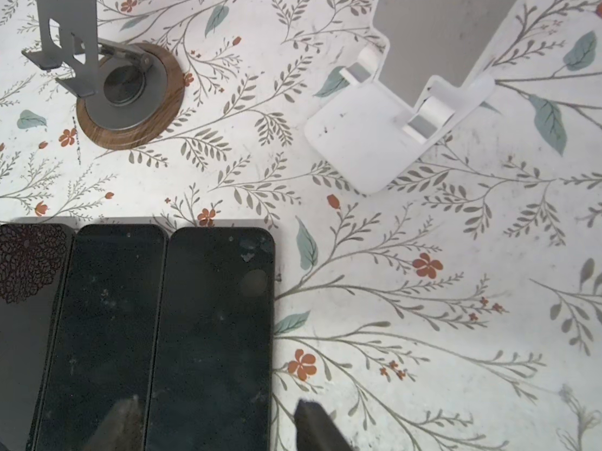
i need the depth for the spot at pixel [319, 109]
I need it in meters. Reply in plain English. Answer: The range from the camera to the spot at pixel [319, 109] is 0.268 m.
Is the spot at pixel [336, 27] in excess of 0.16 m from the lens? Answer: yes
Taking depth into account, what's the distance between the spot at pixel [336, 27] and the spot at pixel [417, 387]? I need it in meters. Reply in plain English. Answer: The actual distance between the spot at pixel [336, 27] and the spot at pixel [417, 387] is close to 0.238 m.
